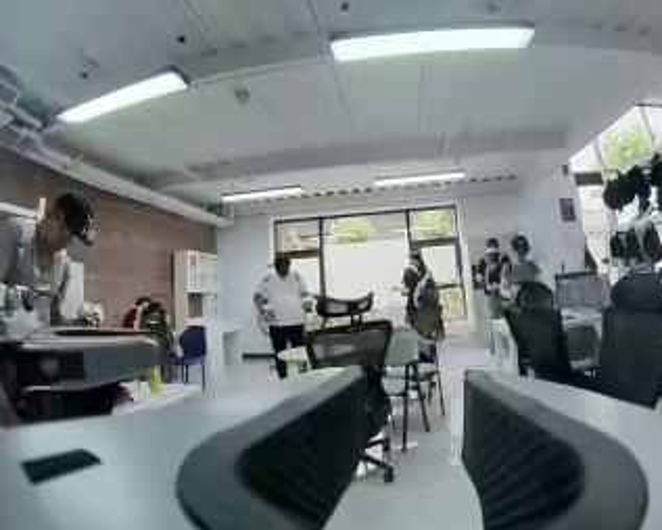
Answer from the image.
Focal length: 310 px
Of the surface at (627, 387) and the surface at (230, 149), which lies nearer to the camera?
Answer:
the surface at (627, 387)
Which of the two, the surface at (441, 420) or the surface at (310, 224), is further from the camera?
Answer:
the surface at (310, 224)
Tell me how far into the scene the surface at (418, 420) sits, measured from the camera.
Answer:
2.51 m
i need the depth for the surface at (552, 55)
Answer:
1.68 m
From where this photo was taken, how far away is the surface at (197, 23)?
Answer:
1.70 m
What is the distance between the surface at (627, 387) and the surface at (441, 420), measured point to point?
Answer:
1.72 m
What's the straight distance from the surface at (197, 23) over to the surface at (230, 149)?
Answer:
1.92 m
